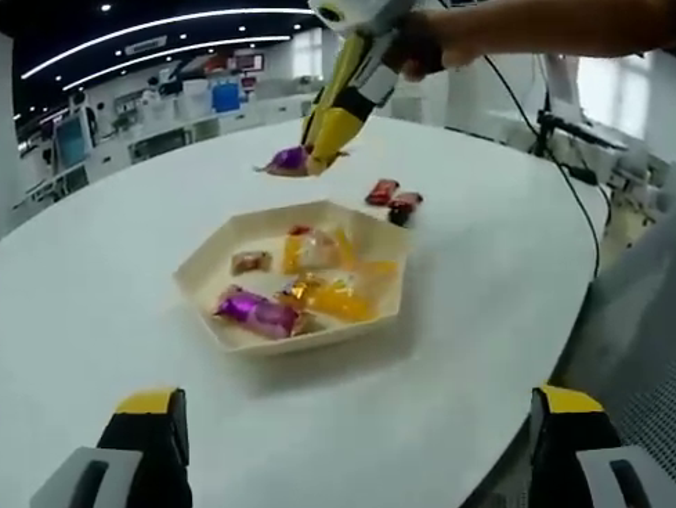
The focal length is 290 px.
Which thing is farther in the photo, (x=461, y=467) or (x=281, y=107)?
(x=281, y=107)

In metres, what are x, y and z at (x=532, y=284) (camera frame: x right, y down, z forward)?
(0.204, 0.030, 0.257)

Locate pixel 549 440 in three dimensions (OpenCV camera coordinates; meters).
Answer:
(0.065, 0.057, 0.058)

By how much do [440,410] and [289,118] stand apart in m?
2.795

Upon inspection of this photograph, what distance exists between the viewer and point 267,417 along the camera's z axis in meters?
0.162

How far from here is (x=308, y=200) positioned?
43.6 centimetres

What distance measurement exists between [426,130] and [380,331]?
0.912m

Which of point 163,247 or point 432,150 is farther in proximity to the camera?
point 432,150

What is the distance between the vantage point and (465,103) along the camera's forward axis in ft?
13.002

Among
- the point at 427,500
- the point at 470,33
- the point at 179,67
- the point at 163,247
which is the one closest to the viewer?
the point at 427,500

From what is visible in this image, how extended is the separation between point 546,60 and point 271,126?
3.524 feet

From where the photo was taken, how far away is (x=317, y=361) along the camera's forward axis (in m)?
0.199

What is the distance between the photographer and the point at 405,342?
21.0 cm

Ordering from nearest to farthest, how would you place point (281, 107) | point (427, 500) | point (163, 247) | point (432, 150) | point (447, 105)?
1. point (427, 500)
2. point (163, 247)
3. point (432, 150)
4. point (281, 107)
5. point (447, 105)

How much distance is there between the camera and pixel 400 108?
142.42 inches

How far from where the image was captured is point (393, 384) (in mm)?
181

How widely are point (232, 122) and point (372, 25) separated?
2396 mm

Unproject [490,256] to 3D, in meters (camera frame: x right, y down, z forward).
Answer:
(0.172, 0.002, 0.300)

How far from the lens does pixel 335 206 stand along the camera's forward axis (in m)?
0.338

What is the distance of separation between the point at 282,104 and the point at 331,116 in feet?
8.634

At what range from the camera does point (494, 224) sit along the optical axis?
1.187 ft

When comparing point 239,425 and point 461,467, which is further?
point 239,425

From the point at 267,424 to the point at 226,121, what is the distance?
251.9 cm
